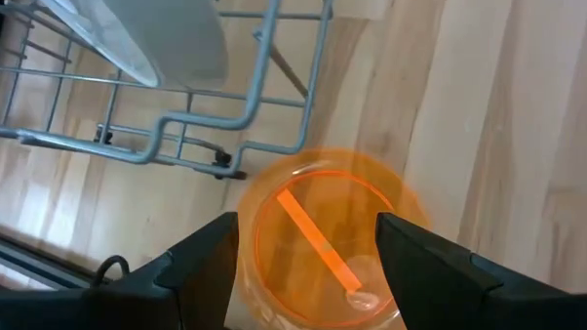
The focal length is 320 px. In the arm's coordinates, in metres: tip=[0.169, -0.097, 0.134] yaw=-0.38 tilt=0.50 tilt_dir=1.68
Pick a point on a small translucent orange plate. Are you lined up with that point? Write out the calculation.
Small translucent orange plate: pixel (328, 238)
Where the gripper would land: (339, 210)
Gap right in the image ≈ -0.009 m
Gap up in the image ≈ -0.023 m
Image right, in the arm's axes = (cos(yaw), sin(yaw)) = (cos(-0.38), sin(-0.38)) = (0.929, -0.371)
Image up, in the arm's axes = (-sin(yaw), cos(yaw)) = (0.371, 0.929)
Move = gap right × image right + gap up × image up = -0.009 × (0.929, -0.371) + (-0.023) × (0.371, 0.929) = (-0.017, -0.018) m
Goal = tip + move = (0.169, -0.097) + (-0.017, -0.018) = (0.152, -0.115) m
Length of the move = √((-0.017)² + (-0.018)²) = 0.025 m
Lined up (within 0.02 m)? 0.025 ≥ 0.02, so no
